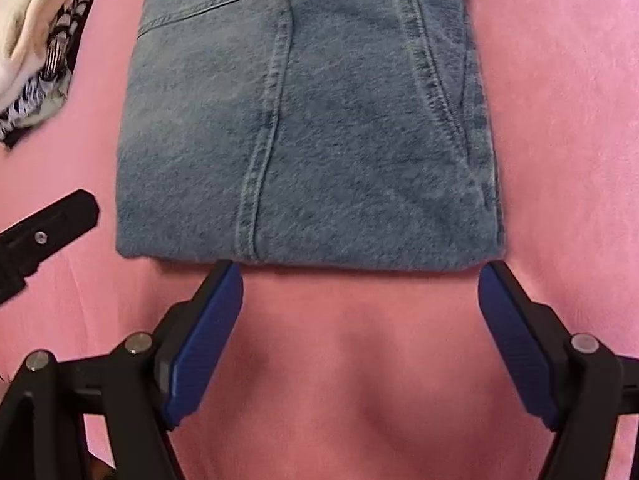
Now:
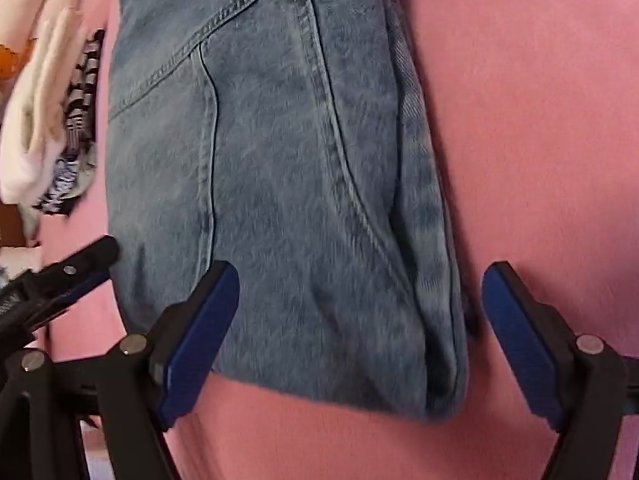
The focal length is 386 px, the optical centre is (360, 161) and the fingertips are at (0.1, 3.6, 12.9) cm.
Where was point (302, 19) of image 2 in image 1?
out of view
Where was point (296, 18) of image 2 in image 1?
out of view
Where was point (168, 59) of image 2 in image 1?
out of view
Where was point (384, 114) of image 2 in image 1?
[458, 54]
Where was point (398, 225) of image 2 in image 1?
[463, 123]
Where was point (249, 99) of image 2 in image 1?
[334, 30]
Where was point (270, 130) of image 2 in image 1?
[360, 52]
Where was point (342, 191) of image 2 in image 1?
[432, 92]
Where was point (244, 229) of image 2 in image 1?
[311, 127]
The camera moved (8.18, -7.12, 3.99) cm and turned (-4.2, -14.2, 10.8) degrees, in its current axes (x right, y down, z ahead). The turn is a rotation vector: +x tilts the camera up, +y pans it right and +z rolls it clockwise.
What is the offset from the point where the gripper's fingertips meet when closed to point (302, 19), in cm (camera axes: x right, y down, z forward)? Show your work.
Same point in image 1: out of view, so can't triangulate
Depth by eye ~ 16.1 cm
Right of the camera ~ -2.6 cm
Down from the camera ~ -6.3 cm
From the fingertips = (right, down, depth) - fingertips = (-2.6, -6.3, 16.1) - (0.1, 3.6, 12.9) = (-2.7, -9.9, 3.2) cm
Would the fingertips close on that exact spot? no
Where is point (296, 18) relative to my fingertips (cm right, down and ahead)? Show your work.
Same point in image 1: out of view, so can't triangulate
Depth by eye ~ 16.3 cm
Right of the camera ~ -2.9 cm
Down from the camera ~ -6.4 cm
From the fingertips = (right, down, depth) - fingertips = (-2.9, -6.4, 16.3) - (0.1, 3.6, 12.9) = (-3.0, -10.0, 3.4) cm
Would the fingertips close on that exact spot? no
